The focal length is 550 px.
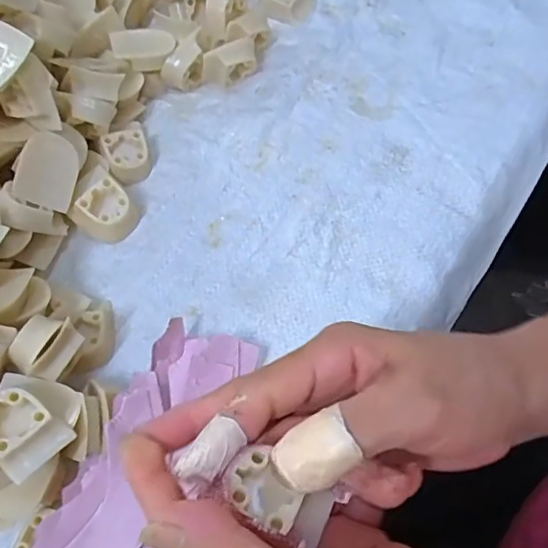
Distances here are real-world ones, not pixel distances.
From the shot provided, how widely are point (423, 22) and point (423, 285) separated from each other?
248 millimetres

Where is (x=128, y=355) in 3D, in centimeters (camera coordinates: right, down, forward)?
(-9.3, 5.2, 34.3)

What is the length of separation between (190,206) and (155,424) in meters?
0.201

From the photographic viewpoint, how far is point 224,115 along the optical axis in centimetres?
43.1

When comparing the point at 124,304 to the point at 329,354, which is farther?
the point at 124,304

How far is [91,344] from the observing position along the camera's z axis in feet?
1.096

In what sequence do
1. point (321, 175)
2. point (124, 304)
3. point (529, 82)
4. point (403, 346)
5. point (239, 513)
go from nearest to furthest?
1. point (239, 513)
2. point (403, 346)
3. point (124, 304)
4. point (321, 175)
5. point (529, 82)

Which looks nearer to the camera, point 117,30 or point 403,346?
point 403,346

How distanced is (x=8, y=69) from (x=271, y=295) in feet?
0.672

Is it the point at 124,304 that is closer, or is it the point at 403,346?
the point at 403,346

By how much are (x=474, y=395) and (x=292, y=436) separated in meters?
0.067

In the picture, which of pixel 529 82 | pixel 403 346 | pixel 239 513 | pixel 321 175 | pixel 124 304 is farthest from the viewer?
pixel 529 82

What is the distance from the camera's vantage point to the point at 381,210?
1.296 ft

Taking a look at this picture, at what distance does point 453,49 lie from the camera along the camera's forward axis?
465 mm

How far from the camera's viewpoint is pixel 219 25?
1.421 ft

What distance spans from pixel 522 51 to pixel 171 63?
282 mm

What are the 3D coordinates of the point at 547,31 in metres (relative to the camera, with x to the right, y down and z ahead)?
(0.225, -0.198, 0.472)

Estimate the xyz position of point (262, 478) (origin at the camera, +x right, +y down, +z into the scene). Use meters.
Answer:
(-0.004, 0.076, 0.198)

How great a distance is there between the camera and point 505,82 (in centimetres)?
44.9

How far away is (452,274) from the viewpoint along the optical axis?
37.5 cm

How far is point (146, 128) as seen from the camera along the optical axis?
42.3 cm

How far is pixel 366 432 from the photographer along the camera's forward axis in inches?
7.40

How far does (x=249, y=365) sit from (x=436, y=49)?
0.313 m
